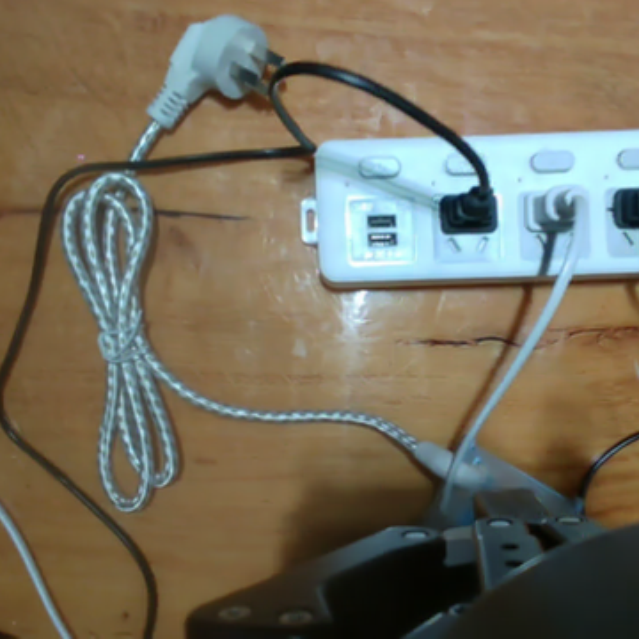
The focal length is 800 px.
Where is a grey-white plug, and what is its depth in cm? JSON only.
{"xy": [215, 50], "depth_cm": 38.8}
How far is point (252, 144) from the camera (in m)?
0.418
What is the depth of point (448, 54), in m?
0.424
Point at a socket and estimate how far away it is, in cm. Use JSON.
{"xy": [535, 203], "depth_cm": 38.4}
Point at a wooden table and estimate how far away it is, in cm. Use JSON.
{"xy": [233, 464], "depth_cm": 41.0}
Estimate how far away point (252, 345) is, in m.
0.414
